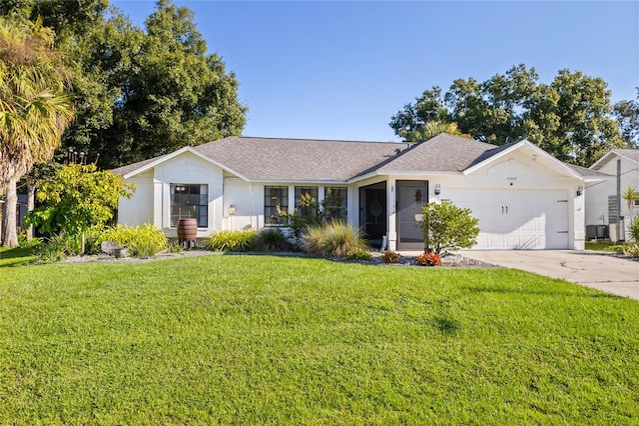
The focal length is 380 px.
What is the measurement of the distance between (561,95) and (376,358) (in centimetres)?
2918

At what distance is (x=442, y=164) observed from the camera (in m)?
13.2

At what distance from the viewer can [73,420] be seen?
376 cm

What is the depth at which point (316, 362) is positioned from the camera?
4.70m

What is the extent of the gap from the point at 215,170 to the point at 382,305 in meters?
10.0

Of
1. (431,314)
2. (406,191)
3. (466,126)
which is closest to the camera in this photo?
(431,314)

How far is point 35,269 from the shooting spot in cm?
900

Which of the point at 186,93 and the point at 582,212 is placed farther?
the point at 186,93

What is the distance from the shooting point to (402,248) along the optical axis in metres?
13.0

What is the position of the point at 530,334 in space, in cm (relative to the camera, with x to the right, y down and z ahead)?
(303, 174, 539)

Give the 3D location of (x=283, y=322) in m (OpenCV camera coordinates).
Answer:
(-0.56, 1.67, 5.73)

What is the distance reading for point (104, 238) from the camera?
11.8 meters

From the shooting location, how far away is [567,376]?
14.8 ft

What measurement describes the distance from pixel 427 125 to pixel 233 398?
66.9ft

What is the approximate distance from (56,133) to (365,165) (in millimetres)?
11170

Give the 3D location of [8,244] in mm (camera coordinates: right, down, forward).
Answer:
(-13882, 1404, 16766)

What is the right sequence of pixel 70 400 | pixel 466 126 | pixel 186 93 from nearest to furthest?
pixel 70 400 < pixel 186 93 < pixel 466 126

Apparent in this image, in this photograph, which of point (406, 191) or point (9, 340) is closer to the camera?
point (9, 340)

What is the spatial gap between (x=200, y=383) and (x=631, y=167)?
22605 mm

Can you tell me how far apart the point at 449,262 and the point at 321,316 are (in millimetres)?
5214

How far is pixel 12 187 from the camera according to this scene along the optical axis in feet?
52.9

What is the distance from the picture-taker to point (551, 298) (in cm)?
656
